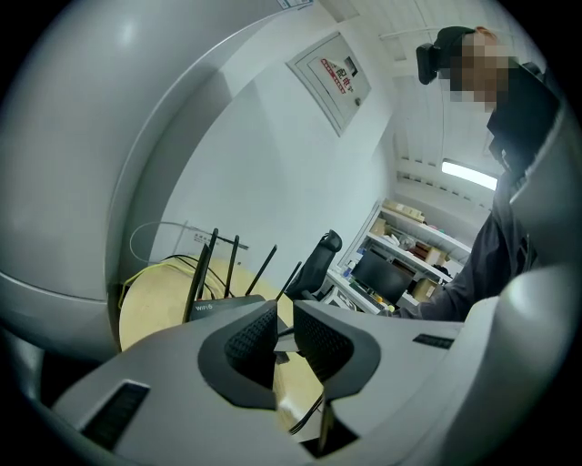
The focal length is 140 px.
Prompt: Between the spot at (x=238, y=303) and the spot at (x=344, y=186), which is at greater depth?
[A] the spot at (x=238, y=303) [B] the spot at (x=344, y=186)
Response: [B] the spot at (x=344, y=186)

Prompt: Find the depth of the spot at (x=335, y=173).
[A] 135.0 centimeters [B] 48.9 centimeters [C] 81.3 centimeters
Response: [C] 81.3 centimeters

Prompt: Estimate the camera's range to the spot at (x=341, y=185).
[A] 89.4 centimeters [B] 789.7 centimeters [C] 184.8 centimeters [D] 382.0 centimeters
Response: [A] 89.4 centimeters

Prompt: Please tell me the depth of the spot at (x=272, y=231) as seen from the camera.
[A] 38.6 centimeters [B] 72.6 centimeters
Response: [B] 72.6 centimeters

